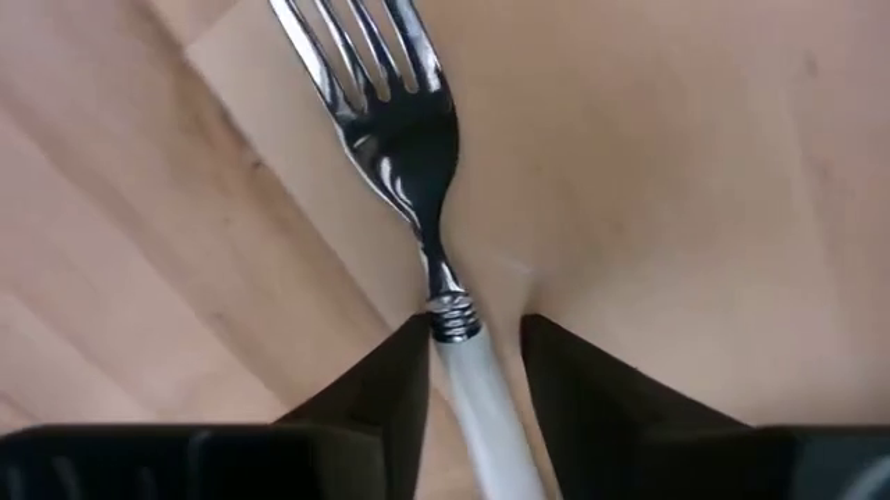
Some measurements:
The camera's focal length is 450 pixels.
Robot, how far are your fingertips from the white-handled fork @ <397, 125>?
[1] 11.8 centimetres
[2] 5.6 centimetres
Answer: [2]
